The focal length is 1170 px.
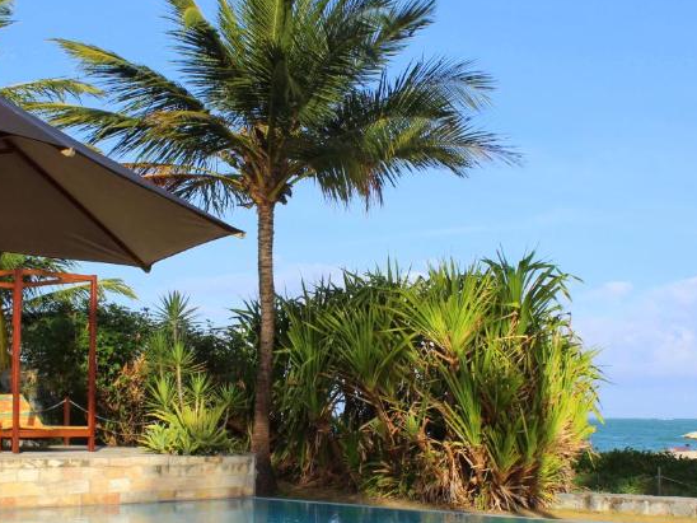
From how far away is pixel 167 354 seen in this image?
18840 millimetres

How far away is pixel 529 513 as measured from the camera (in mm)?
15306

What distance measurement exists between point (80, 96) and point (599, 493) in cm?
1124

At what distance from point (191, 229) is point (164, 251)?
35 cm

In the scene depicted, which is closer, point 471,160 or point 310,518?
point 310,518

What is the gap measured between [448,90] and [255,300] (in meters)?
4.65

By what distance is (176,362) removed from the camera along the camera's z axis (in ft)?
61.3

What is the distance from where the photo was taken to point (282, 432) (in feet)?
60.2

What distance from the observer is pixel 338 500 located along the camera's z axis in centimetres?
1658

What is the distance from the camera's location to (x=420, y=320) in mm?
16296

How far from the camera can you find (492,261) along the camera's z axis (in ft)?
55.1

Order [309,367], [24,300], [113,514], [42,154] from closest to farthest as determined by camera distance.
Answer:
[42,154]
[113,514]
[309,367]
[24,300]

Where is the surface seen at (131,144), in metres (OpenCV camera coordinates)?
(-3.31, -1.78, 17.95)

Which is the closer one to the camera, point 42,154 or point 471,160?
point 42,154

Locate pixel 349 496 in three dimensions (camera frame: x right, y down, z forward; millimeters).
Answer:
(9, 3386, 16755)

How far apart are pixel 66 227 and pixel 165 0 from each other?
12952mm

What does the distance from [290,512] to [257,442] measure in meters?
2.69

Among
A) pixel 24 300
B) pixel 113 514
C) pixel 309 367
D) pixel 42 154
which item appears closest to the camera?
pixel 42 154

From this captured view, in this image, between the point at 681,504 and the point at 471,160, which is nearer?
the point at 681,504

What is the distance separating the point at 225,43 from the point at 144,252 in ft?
41.8

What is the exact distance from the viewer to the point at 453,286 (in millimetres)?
16529

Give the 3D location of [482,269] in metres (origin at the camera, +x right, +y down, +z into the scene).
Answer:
(1.91, 0.11, 16.77)

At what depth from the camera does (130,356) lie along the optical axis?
1979 cm
